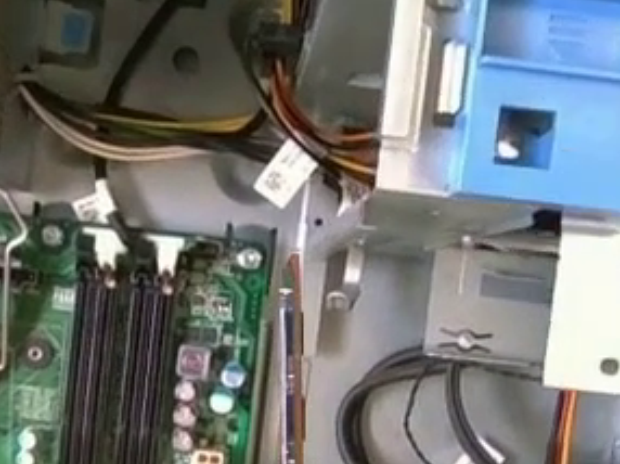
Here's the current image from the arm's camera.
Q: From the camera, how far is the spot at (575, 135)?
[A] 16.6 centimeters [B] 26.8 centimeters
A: A
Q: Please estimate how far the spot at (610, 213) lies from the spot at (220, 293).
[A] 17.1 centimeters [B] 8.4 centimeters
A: A
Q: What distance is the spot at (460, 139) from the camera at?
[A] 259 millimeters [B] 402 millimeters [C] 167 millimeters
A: C
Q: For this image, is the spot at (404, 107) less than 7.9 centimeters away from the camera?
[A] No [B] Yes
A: A
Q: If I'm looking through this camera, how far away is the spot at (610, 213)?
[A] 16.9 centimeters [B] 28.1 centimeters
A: A
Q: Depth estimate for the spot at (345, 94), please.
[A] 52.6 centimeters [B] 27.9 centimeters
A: B
